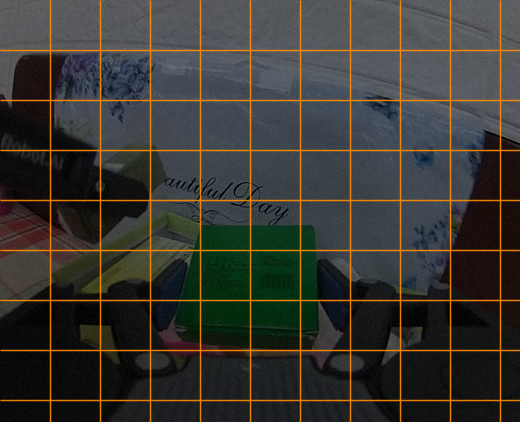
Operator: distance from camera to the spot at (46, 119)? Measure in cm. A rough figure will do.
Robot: 38
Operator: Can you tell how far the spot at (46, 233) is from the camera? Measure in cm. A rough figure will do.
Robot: 40
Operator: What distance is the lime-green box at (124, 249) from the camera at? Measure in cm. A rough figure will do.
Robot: 28
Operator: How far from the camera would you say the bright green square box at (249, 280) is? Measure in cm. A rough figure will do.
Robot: 13
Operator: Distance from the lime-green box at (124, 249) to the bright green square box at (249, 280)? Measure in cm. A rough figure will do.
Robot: 20
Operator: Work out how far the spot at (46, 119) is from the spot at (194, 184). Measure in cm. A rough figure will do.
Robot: 26
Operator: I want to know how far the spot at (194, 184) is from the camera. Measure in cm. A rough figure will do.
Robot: 32
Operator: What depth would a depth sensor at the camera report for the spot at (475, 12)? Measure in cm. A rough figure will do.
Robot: 21
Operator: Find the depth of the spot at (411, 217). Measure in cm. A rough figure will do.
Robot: 26
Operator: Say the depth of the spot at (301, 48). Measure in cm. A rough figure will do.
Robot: 27
